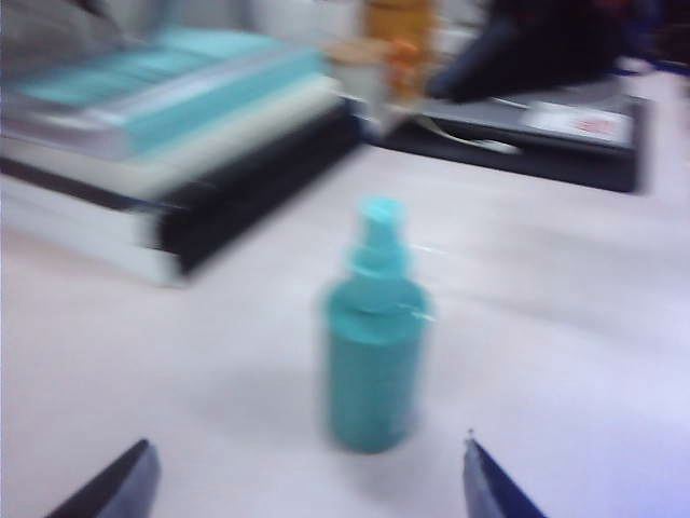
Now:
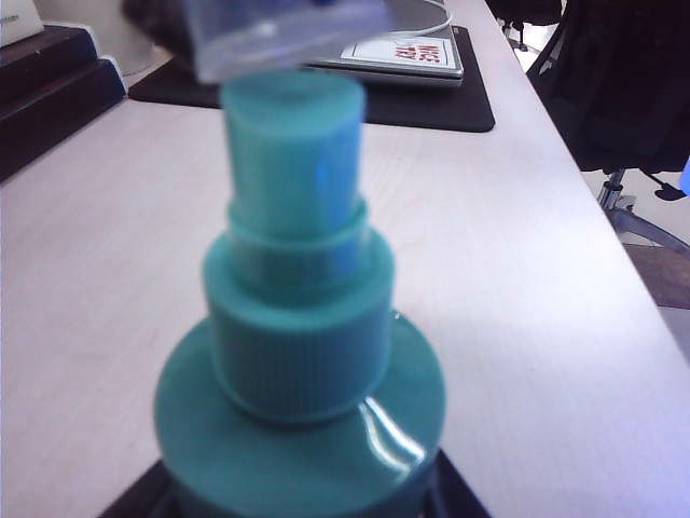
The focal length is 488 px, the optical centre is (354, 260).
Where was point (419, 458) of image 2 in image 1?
moved
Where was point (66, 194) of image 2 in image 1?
[335, 205]
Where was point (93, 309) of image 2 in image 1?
hidden
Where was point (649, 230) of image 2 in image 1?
out of view
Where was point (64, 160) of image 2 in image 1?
[331, 184]
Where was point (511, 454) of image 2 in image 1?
[584, 380]
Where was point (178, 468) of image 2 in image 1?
on the gripper
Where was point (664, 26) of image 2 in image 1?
out of view
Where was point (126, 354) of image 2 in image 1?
hidden
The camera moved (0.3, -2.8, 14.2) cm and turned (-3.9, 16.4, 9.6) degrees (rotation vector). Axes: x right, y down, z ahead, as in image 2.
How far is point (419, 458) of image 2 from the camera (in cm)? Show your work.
Same point in image 1: it moved, so can't triangulate
Depth ≈ 7.5 cm
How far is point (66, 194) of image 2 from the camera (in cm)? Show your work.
Same point in image 1: (335, 205)
Lens distortion: small
Without the rotation = (335, 205) rotated by (3.9, -16.4, -9.6) degrees = (176, 183)
Disparity in x = 176 − 66 = 110 px
Pixels from centre = 176 − 354 = -178 px
Depth = (focal length × move right − pixels from centre × move ahead) ÷ disparity = (488 × 0.3 − (-178) × 14.2) ÷ 110 = (146.4 − (-2527.6)) ÷ 110 = 2674 ÷ 110 = 24.3 cm
